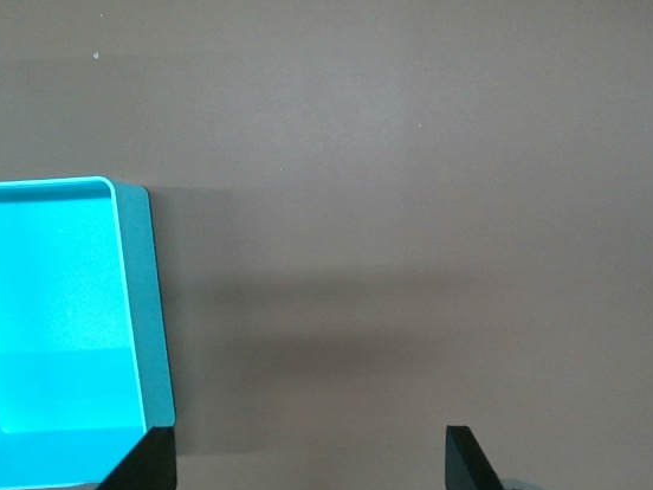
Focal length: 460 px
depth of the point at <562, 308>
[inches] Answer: Its depth is about 21.6 in.
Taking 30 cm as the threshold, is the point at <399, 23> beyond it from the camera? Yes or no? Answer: Yes
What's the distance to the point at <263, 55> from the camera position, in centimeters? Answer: About 51.5 cm.
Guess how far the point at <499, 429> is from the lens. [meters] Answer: About 0.572 m from the camera.
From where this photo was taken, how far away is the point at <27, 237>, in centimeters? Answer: 54.9 cm.
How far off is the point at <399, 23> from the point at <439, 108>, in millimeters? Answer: Around 102 mm.
